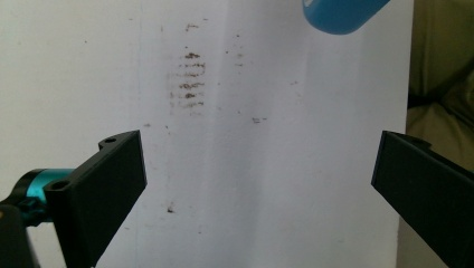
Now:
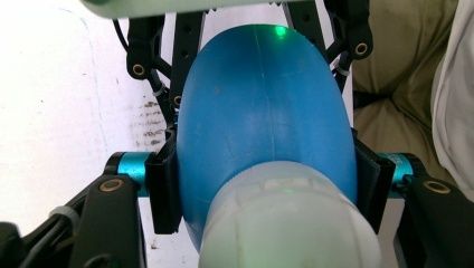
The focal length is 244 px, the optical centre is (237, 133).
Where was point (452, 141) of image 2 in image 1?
out of view
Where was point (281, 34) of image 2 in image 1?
out of view
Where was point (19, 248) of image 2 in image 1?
on the gripper
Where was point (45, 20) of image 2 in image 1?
out of view
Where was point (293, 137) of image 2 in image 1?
moved
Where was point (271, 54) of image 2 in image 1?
out of view
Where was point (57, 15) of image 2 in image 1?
out of view
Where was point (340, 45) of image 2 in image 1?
moved
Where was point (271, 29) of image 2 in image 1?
out of view
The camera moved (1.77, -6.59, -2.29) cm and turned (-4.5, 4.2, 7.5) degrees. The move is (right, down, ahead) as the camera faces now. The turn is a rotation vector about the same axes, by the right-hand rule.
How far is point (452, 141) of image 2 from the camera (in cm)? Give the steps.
Match in image 1: out of view, so can't triangulate
Estimated depth ≈ 35.7 cm
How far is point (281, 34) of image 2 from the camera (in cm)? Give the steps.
Match in image 1: out of view, so can't triangulate
Estimated depth ≈ 8.5 cm
